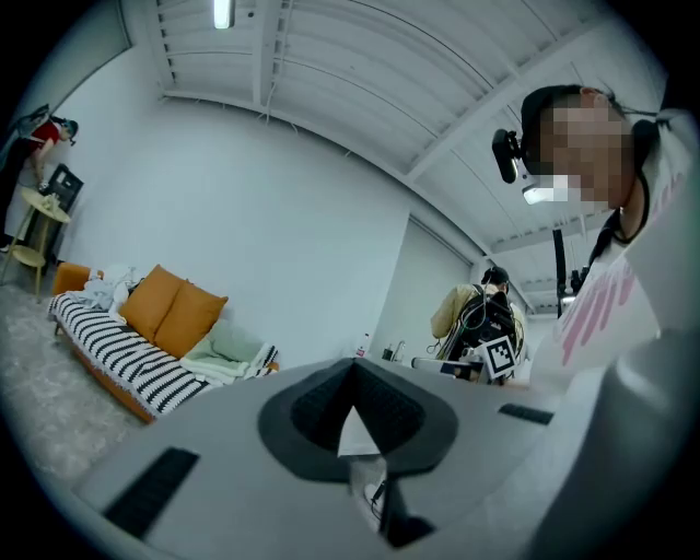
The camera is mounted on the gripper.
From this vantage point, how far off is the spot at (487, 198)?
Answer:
1.594 m.
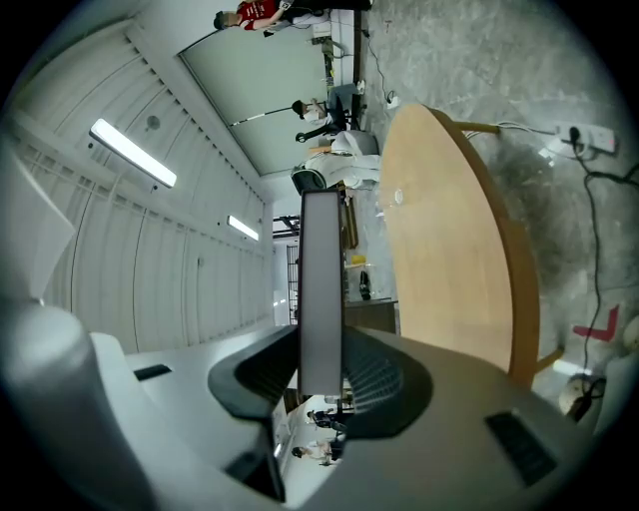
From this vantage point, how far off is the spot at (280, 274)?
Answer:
5.121 m.
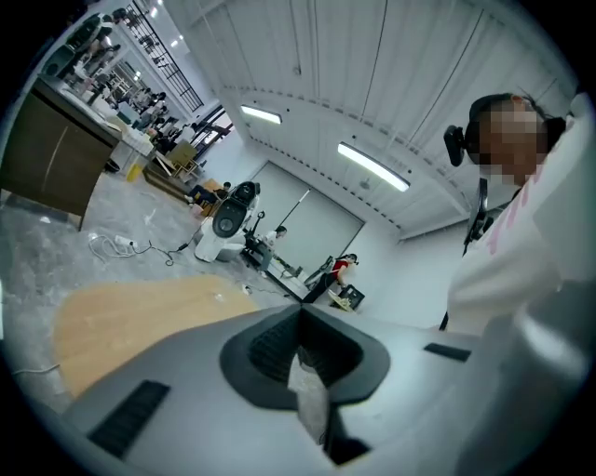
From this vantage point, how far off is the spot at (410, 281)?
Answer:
2.027 m.
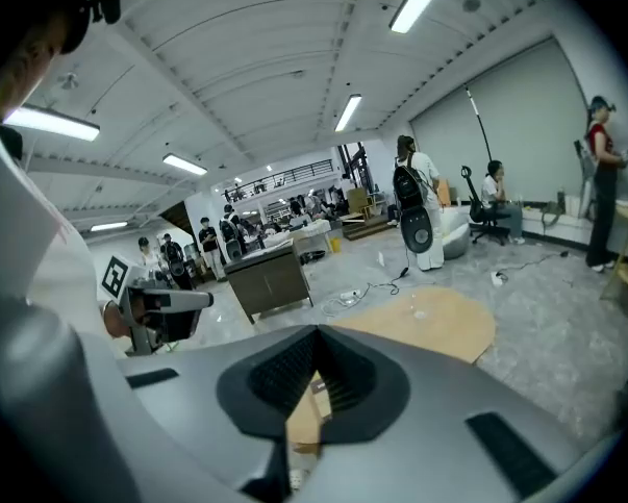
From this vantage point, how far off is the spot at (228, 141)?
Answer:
2.513 m.
